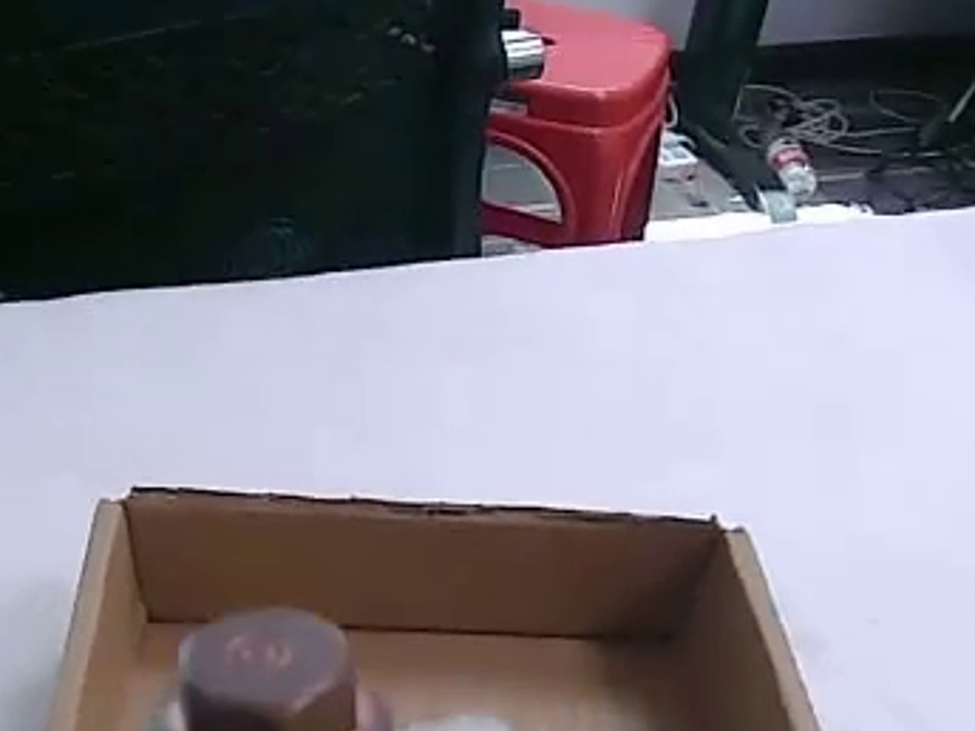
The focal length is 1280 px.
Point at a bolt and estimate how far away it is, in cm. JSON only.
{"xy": [265, 706], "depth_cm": 11.5}
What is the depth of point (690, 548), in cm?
33.5
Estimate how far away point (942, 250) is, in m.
0.54
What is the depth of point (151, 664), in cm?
35.3
